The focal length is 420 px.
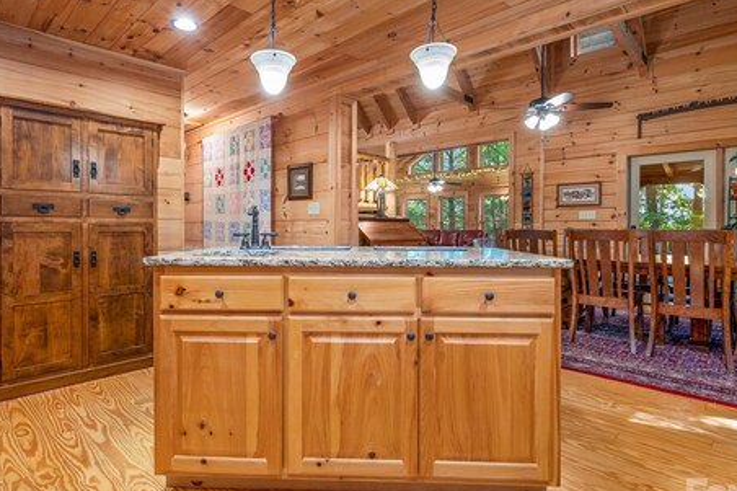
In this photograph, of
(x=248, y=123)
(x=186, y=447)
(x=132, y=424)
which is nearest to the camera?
(x=186, y=447)

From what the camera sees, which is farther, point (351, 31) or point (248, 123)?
point (248, 123)

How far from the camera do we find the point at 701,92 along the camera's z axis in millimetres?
5164

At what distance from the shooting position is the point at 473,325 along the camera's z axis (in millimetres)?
1591

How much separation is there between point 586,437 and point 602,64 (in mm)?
5408

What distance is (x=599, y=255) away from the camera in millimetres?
3844

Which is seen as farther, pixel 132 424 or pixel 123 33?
pixel 123 33

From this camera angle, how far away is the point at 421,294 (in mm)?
1578

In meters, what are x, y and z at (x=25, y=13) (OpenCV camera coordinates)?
(-2.23, -1.50, 2.46)

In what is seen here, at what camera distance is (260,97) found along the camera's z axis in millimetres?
4416

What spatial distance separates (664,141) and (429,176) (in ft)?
17.9

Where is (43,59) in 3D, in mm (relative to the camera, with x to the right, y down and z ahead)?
(-2342, -1335, 2747)

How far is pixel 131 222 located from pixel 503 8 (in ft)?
9.40

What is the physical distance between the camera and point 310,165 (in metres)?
4.20

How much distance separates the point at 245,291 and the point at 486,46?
243cm

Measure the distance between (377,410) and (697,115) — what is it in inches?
222

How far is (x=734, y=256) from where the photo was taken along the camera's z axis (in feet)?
11.0

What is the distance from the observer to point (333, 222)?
12.9 feet

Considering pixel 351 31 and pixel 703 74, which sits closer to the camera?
pixel 351 31

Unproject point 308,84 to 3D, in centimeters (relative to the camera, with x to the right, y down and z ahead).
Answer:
(-60, -158, 399)

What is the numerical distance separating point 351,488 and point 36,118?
8.92 feet

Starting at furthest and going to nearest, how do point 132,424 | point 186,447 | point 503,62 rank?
point 503,62 > point 132,424 > point 186,447

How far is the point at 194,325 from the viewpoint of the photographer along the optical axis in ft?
5.05
